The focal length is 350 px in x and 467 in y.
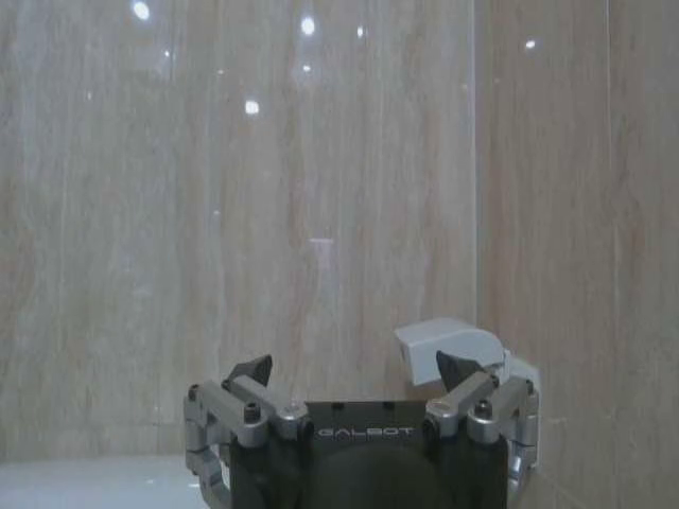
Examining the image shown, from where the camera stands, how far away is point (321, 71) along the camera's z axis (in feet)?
1.705

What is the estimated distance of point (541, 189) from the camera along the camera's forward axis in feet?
1.226

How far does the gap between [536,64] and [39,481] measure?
0.629 metres

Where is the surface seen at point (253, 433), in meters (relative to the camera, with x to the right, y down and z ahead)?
(-0.029, 0.042, 0.112)

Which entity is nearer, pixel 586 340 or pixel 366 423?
pixel 366 423

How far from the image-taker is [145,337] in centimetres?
47.4

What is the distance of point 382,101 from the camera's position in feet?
1.719

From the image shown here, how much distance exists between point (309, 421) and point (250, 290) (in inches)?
15.51

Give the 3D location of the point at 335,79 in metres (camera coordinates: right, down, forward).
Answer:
(-0.011, -0.211, 0.520)

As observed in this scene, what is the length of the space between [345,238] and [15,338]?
1.511 ft

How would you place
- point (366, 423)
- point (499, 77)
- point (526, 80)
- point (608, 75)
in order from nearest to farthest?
point (366, 423)
point (608, 75)
point (526, 80)
point (499, 77)

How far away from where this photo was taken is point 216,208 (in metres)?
0.493

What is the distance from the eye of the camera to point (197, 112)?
50.0 cm

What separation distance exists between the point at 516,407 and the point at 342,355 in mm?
372

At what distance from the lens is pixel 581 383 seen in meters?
0.313

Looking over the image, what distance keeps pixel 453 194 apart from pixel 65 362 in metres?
0.578

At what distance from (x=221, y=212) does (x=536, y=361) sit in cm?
42.8

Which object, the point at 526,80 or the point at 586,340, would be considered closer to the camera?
the point at 586,340

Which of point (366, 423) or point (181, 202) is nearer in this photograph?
point (366, 423)

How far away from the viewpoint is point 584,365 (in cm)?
31.2

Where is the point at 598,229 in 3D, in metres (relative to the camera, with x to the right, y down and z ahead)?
(0.223, -0.023, 0.296)

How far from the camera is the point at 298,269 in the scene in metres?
0.498

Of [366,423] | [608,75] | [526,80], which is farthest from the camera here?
[526,80]
